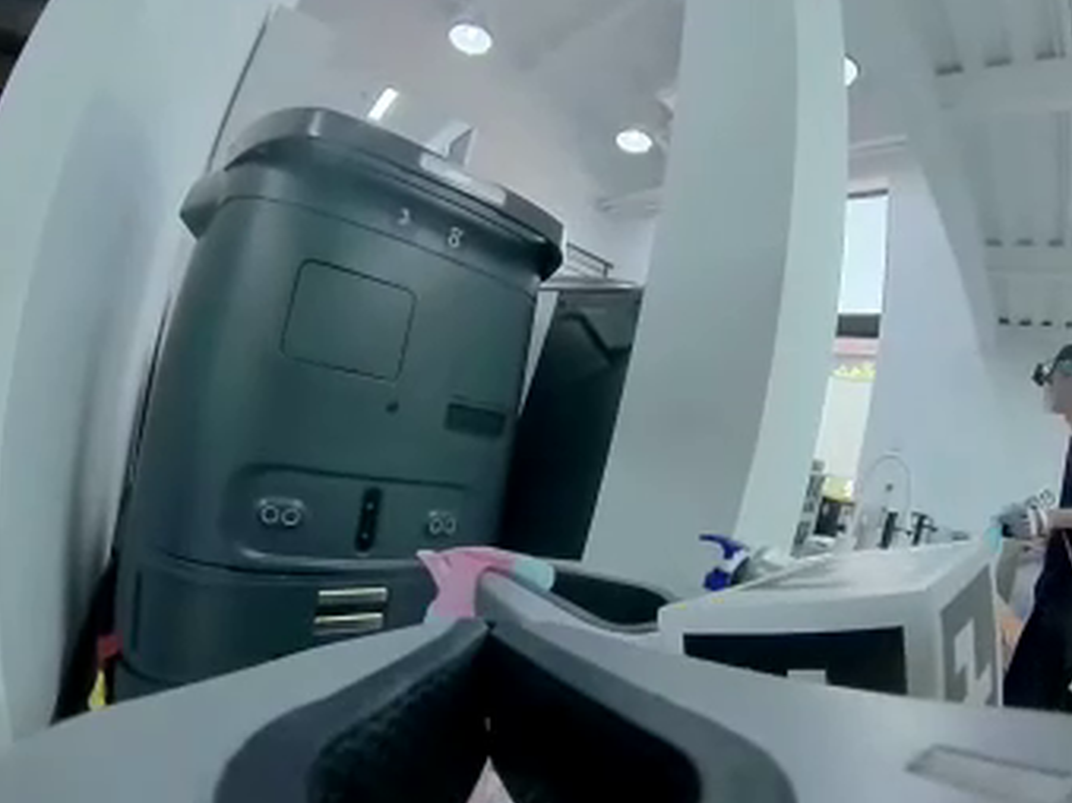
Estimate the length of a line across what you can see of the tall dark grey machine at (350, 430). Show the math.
Real size ≈ 52.1 cm
Edge pixels: (148, 386), (507, 465)
Apparent size = √((507 - 148)² + (465 - 386)²) = 368 px
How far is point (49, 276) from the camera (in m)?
0.373
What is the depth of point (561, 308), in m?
1.055
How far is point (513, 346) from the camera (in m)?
0.744
